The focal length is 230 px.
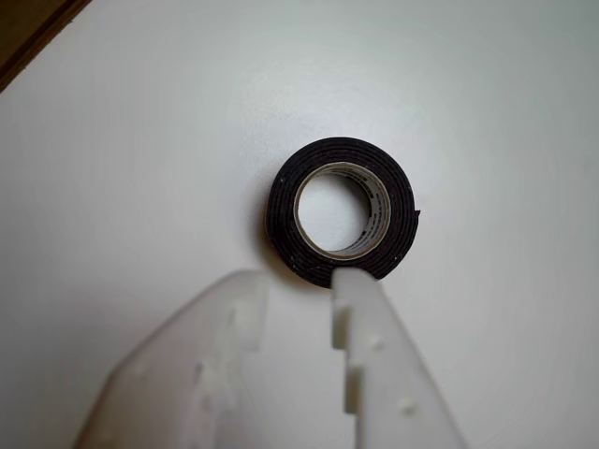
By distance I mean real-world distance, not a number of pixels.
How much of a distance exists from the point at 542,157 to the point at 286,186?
25.4 cm

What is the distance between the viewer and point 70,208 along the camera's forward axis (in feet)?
0.60

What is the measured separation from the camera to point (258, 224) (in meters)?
0.20

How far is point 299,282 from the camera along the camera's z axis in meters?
0.20

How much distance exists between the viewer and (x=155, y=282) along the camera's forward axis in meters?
0.19

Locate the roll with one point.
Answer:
(341,210)

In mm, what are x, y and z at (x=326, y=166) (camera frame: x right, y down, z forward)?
(25, -44, 172)

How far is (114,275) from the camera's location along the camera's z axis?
0.606 feet

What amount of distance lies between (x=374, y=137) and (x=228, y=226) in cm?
15.2

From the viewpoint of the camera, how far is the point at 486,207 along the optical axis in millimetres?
213

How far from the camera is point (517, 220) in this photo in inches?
8.49

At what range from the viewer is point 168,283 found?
18.8cm

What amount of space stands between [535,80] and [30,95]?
18.06 inches

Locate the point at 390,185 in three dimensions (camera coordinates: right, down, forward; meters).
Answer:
(0.075, -0.030, 0.176)

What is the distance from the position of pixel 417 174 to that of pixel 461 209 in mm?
52
